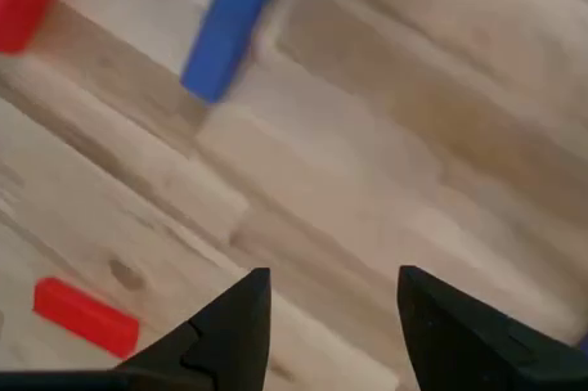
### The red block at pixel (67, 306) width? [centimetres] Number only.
3.1

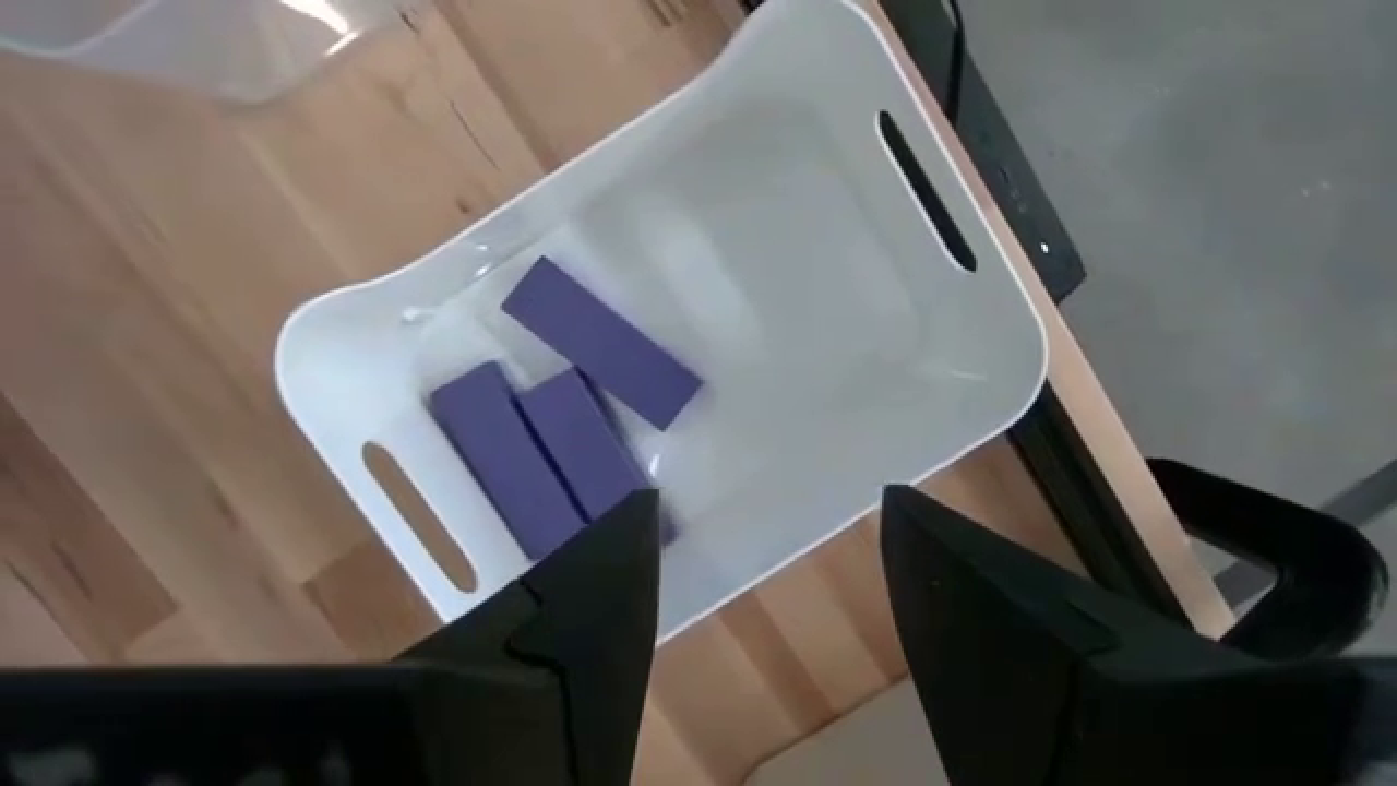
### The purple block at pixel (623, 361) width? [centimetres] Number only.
2.3

